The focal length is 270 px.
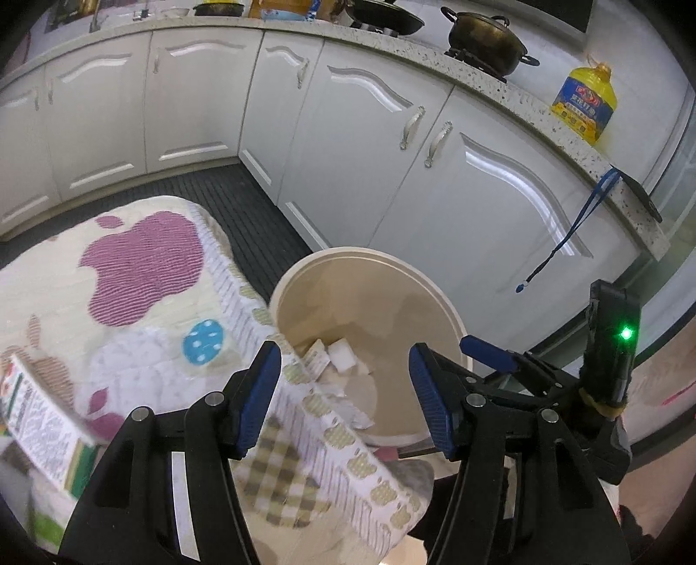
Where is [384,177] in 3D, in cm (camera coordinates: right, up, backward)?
(9.3, 24.8, -58.2)

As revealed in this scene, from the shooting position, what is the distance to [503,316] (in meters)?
0.466

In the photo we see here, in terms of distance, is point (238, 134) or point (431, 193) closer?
point (431, 193)

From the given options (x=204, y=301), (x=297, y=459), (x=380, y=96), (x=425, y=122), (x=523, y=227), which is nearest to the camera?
(x=297, y=459)

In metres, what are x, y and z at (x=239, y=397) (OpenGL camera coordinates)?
(-0.035, -0.037, -0.078)

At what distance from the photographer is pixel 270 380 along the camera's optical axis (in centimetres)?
10.1

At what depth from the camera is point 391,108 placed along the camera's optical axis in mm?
492

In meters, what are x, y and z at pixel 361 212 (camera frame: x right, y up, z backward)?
(0.044, 0.187, -0.678)

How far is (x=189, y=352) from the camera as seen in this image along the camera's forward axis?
157 millimetres

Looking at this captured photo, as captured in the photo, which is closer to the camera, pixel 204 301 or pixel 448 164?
pixel 204 301

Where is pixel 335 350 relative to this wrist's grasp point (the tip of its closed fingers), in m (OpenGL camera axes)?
(-0.018, -0.096, -0.386)

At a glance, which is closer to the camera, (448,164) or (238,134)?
(448,164)

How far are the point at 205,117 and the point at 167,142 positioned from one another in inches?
7.93

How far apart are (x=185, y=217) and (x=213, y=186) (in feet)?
3.256

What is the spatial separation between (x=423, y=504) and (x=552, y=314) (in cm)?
40.9

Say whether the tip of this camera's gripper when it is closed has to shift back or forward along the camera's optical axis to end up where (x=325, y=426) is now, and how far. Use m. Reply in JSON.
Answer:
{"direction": "forward", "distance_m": 0.030}

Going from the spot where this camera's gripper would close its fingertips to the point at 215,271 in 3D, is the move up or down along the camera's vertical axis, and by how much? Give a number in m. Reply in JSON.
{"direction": "up", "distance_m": 0.045}

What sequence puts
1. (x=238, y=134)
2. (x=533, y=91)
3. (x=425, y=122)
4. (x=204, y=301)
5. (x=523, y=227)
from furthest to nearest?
(x=238, y=134), (x=425, y=122), (x=523, y=227), (x=533, y=91), (x=204, y=301)

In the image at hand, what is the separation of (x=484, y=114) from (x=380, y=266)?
33.9 centimetres

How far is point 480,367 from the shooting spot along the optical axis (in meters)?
0.553

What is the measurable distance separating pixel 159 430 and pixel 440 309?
0.381 metres

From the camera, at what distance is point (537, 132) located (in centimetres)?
29.3

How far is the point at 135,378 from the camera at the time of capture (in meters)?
0.131

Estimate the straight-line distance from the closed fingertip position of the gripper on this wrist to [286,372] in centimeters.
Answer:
6.6

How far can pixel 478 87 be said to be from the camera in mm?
320

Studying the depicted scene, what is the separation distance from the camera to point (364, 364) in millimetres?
550

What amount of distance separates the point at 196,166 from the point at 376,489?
53.83 inches
